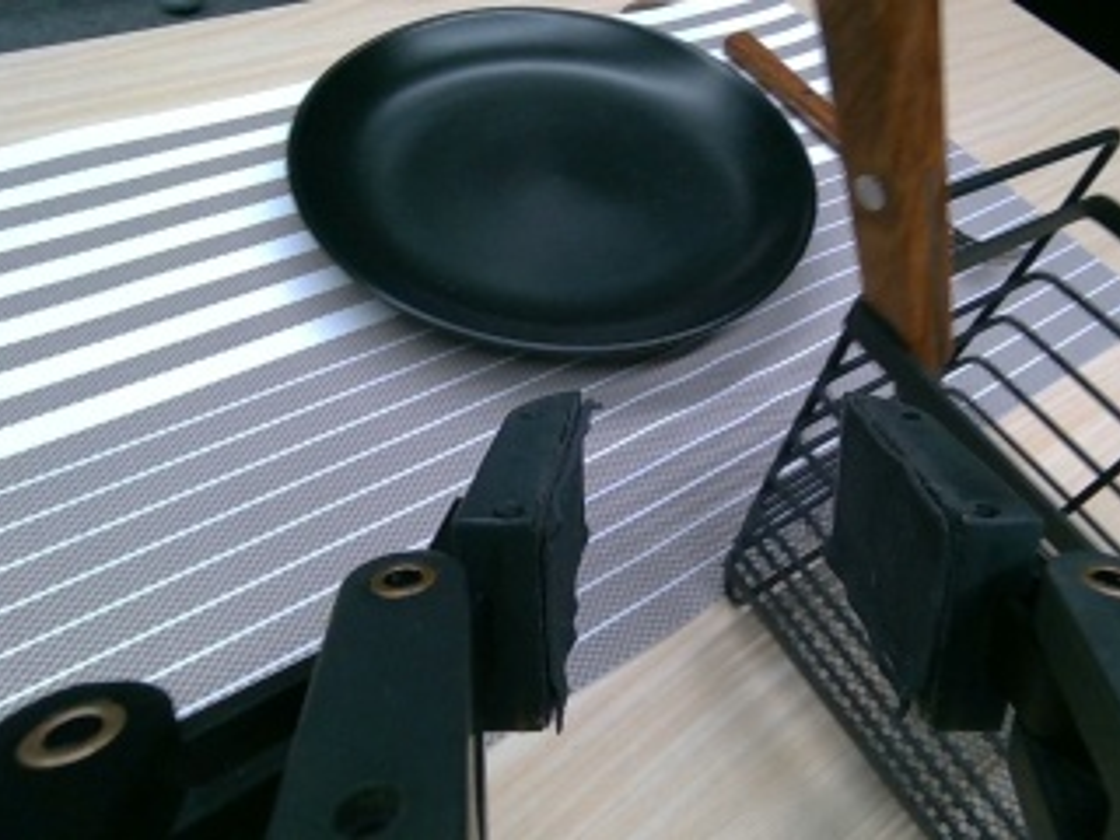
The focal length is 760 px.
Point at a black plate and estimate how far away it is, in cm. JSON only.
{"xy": [554, 169], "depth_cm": 33.0}
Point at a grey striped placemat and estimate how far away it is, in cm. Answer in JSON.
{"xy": [120, 351], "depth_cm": 25.8}
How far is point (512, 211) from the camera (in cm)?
31.3
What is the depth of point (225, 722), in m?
0.063
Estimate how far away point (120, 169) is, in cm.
30.5
